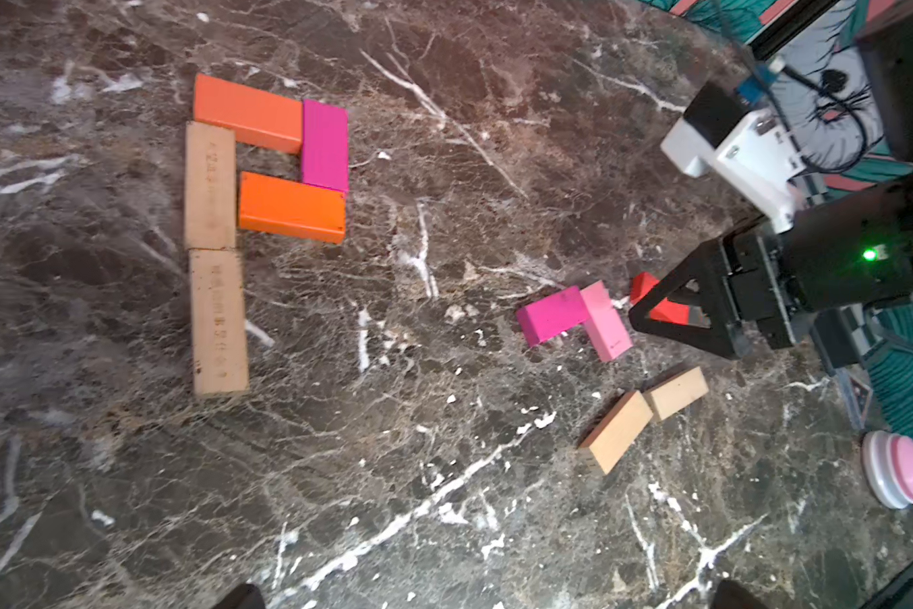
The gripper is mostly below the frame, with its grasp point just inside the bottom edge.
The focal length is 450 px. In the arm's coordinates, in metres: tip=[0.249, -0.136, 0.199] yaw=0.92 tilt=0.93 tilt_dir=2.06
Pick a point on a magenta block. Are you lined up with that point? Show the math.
Magenta block: pixel (327, 146)
Where the gripper would land if lowered straight down: (317, 555)
Offset right in the image ≈ -0.025 m, after correcting for the viewing angle (in raw pixels, the point is right of the landing spot)
Offset up in the image ≈ 0.234 m
Image right, in the arm's axes = (cos(yaw), sin(yaw)) = (cos(0.92), sin(0.92)) = (0.606, 0.796)
Image up, in the arm's axes = (-sin(yaw), cos(yaw)) = (-0.796, 0.606)
Move = offset right · image right + offset up · image up = -0.025 · (0.606, 0.796) + 0.234 · (-0.796, 0.606) = (-0.201, 0.122) m
New position = tip + move = (0.249, -0.136) + (-0.201, 0.122) = (0.048, -0.014) m
Length of the move = √((-0.201)² + 0.122²) = 0.235 m
Lined up (within 0.02 m)? 0.235 ≥ 0.02, so no
